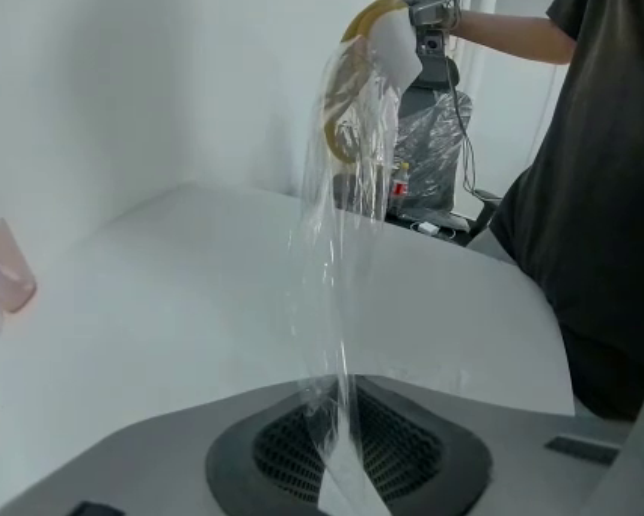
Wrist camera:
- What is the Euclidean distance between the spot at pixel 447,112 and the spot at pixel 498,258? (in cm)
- ~87.4 centimeters
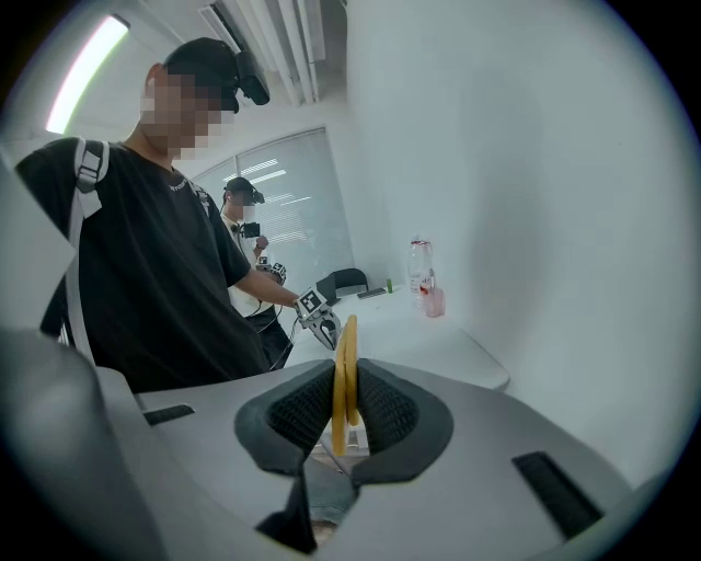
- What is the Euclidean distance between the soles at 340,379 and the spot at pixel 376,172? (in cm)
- ~124.0 centimeters
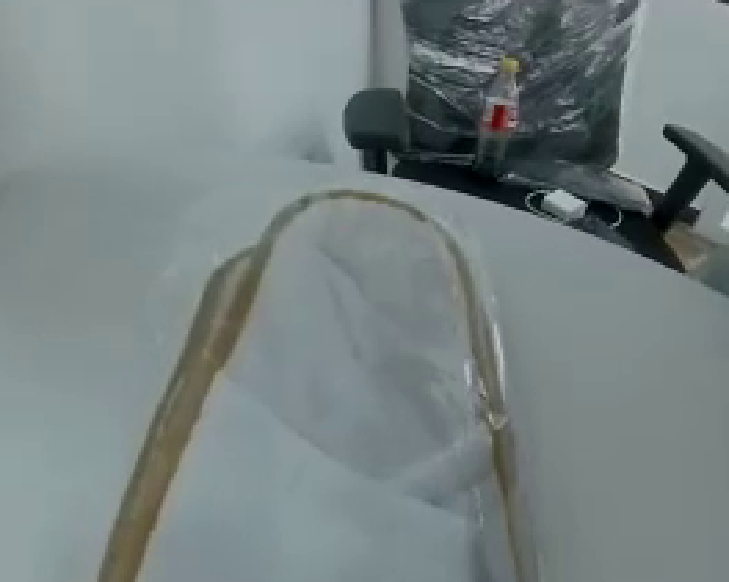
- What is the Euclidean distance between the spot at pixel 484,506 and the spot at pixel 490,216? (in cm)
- ~15.9 centimeters
